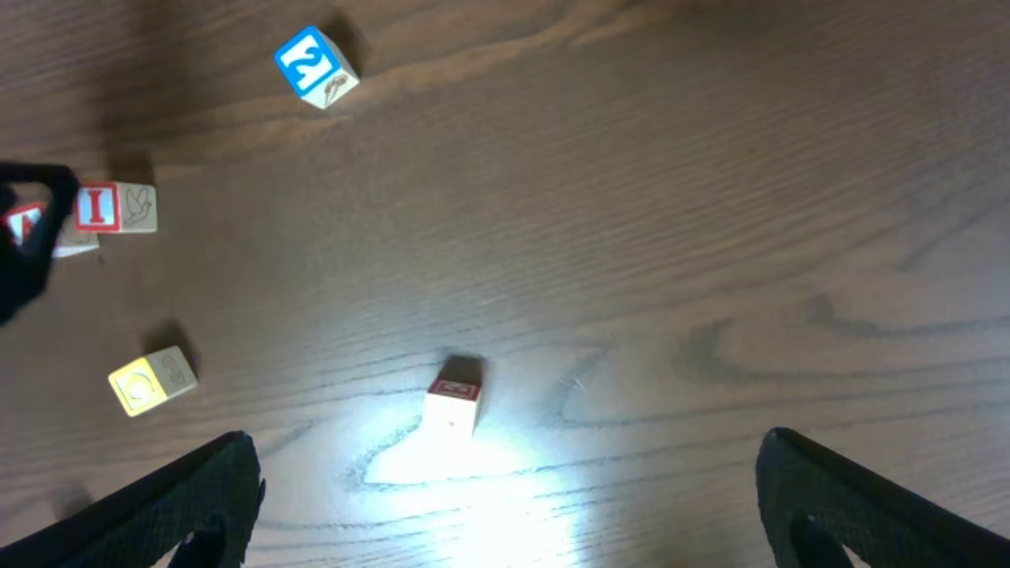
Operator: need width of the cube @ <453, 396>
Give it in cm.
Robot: 3.1 cm
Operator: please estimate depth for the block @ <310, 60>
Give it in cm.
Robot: 28.1 cm
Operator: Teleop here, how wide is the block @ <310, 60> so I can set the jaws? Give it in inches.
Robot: 1.4 in
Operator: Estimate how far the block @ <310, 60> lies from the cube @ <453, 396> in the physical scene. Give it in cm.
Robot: 20.5 cm
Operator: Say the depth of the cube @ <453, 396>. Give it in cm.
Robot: 29.9 cm
